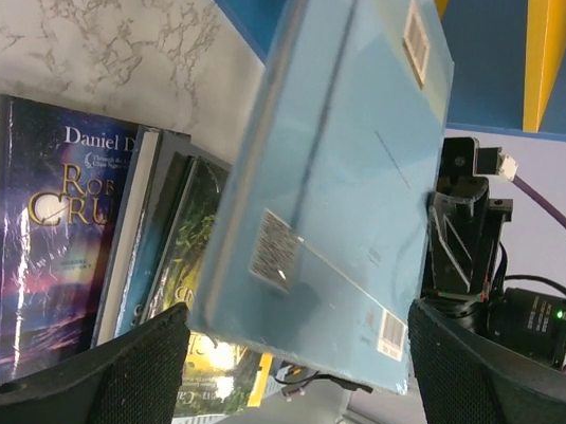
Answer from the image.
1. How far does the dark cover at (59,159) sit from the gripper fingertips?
226 mm
